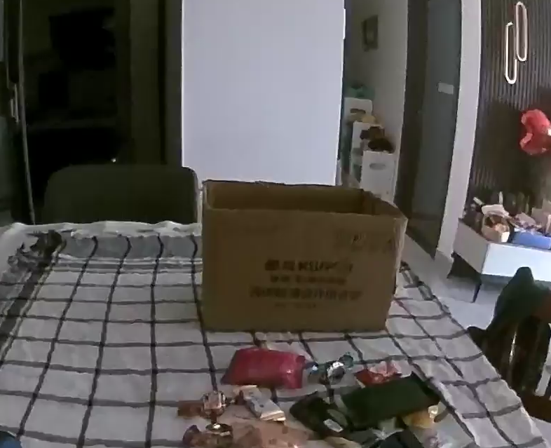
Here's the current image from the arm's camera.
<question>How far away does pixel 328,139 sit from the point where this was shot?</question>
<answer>166 cm</answer>
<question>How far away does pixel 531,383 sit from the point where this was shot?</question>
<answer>61 cm</answer>
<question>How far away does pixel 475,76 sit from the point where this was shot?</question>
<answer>245 cm</answer>
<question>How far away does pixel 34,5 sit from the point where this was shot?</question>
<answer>146 cm</answer>
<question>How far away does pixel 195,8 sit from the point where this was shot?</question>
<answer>144 cm</answer>
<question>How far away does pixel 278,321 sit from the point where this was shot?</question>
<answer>50 cm</answer>
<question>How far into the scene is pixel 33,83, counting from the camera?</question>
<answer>157 cm</answer>
